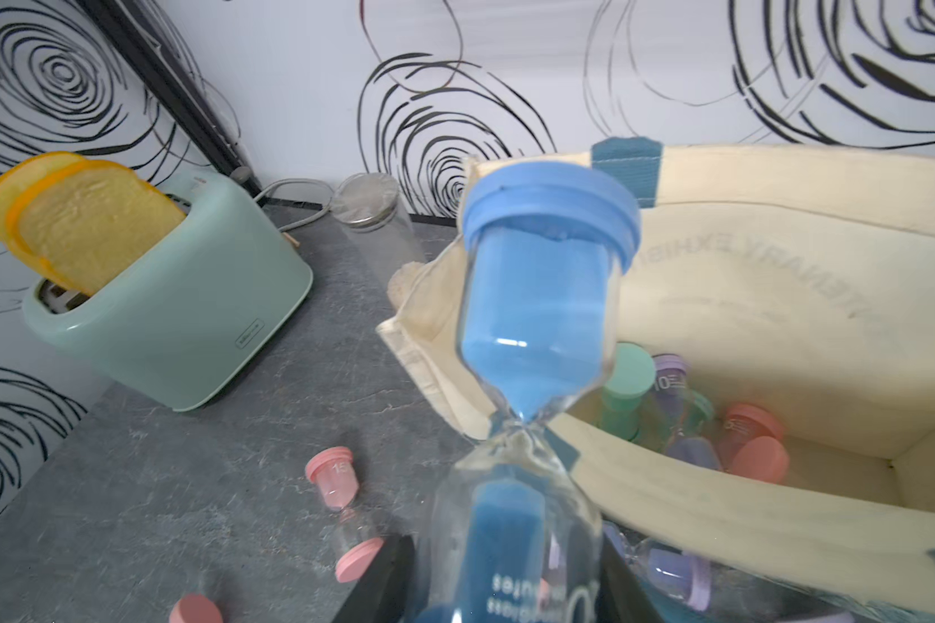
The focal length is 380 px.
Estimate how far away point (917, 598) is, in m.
0.115
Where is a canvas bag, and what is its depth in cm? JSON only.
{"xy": [834, 276], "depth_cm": 21.4}
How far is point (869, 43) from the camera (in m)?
0.297
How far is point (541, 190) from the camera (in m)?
0.077
